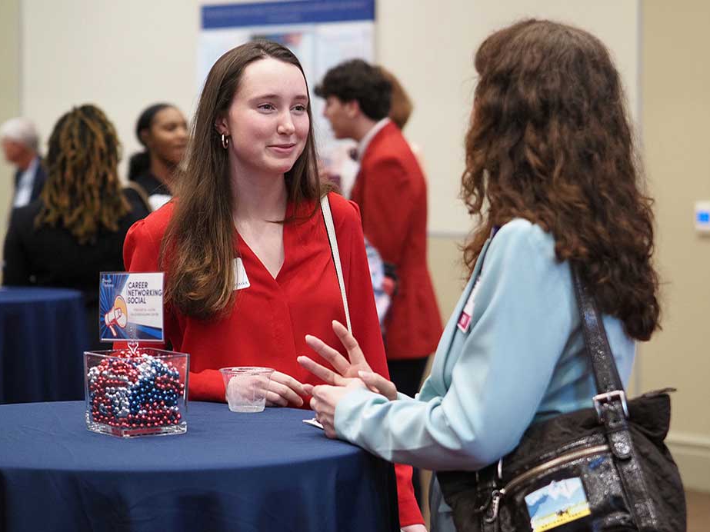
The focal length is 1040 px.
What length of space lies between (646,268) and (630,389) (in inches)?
157

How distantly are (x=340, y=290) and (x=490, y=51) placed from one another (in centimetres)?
81

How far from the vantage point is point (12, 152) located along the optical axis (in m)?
7.83

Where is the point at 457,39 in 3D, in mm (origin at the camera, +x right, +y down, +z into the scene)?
(624, -1381, 6332)

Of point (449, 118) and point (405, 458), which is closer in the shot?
point (405, 458)

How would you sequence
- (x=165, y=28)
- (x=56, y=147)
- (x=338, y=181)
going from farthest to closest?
(x=165, y=28) > (x=338, y=181) > (x=56, y=147)

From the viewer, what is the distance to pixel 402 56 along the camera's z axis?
6.58m

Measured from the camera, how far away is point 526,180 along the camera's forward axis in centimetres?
161

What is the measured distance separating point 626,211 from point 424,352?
113 inches

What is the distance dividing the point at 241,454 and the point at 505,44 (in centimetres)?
78

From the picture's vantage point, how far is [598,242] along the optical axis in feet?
5.16

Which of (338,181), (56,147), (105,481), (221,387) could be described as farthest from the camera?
(338,181)

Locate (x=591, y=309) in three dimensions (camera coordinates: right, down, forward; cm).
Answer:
(36, 7, 157)

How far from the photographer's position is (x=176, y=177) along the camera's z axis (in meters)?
2.53

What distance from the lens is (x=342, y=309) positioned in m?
2.31

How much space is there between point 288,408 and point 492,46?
0.83 m

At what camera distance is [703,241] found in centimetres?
507

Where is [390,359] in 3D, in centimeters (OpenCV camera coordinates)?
(15, 40, 443)

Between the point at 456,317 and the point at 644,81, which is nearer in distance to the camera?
the point at 456,317

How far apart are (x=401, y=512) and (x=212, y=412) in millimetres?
419

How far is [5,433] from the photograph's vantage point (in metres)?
1.82

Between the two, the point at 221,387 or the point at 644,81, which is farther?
the point at 644,81

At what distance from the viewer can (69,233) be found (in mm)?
4433
